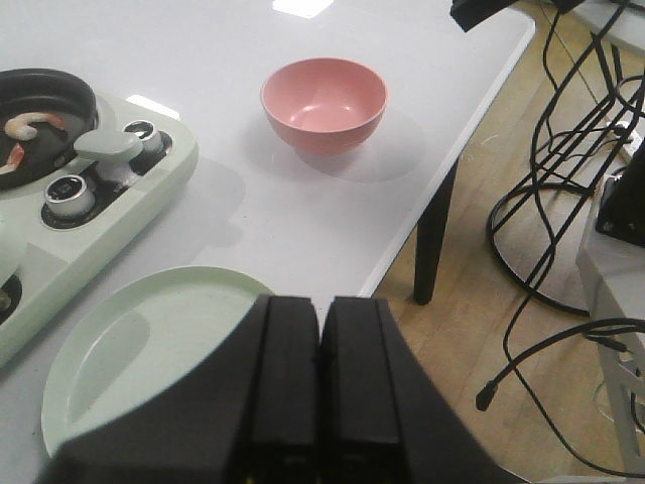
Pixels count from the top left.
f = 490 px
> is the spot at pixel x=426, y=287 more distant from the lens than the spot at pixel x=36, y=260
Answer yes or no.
Yes
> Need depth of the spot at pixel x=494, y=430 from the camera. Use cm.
114.6 cm
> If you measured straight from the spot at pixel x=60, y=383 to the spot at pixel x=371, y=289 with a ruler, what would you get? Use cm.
24.8 cm
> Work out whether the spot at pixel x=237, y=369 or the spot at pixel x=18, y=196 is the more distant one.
The spot at pixel x=18, y=196
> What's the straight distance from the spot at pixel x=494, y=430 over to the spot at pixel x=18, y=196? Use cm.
109.7 cm
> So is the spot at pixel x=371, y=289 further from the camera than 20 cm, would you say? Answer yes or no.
Yes
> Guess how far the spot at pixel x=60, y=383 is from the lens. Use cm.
35.7 cm
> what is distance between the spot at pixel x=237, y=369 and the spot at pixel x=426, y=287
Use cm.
125.1 cm
